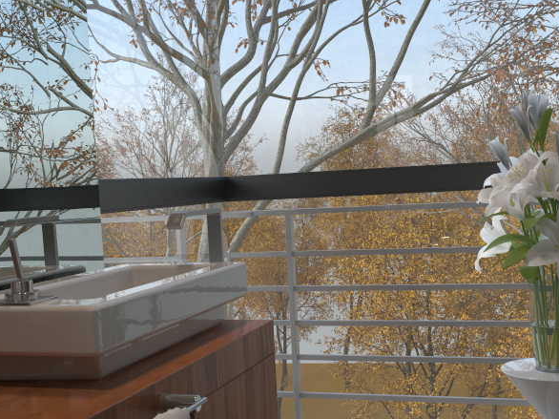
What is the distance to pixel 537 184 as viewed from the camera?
2.21 m

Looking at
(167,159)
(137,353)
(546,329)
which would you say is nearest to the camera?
(137,353)

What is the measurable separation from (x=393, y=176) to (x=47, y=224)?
138 centimetres

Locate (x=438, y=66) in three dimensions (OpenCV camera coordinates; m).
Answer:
(0.92, -0.83, 5.00)

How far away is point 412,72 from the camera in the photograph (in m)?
5.13

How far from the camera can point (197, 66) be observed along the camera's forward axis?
1376cm

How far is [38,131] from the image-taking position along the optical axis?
76.8 inches

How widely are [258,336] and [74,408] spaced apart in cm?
73

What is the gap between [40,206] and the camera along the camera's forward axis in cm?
194

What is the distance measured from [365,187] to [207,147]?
12110 millimetres

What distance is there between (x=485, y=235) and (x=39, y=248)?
48.9 inches

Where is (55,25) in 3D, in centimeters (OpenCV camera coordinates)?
(-54, -45, 207)

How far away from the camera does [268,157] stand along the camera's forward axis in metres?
5.61

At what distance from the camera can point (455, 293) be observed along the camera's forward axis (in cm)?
4909

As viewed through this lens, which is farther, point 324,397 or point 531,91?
point 324,397

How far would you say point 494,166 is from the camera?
288 centimetres

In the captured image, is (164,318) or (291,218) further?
(291,218)

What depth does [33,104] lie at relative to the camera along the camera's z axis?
6.36 ft

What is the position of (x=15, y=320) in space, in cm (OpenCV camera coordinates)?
(-46, 19, 145)

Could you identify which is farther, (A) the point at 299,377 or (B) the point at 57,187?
(A) the point at 299,377

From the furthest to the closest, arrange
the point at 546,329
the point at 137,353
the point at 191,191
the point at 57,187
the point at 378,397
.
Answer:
the point at 378,397, the point at 191,191, the point at 546,329, the point at 57,187, the point at 137,353

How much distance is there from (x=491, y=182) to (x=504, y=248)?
0.20 m

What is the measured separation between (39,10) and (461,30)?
11.1 feet
